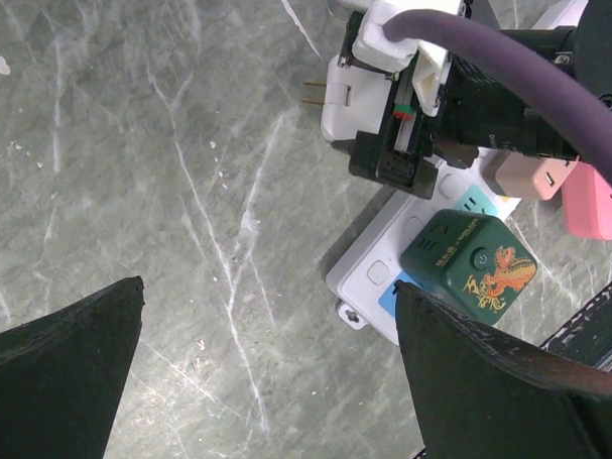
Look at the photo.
> Is the pink plug at (599, 214) placed to the left of the hand?
no
> How do I get the power strip at (365, 273) to the location of the pink plug at (599, 214)? Answer in camera directions: left/right, up/down, forward/back. Give it in centimeters.
right: 18.3, then up: 4.4, then forward: 1.5
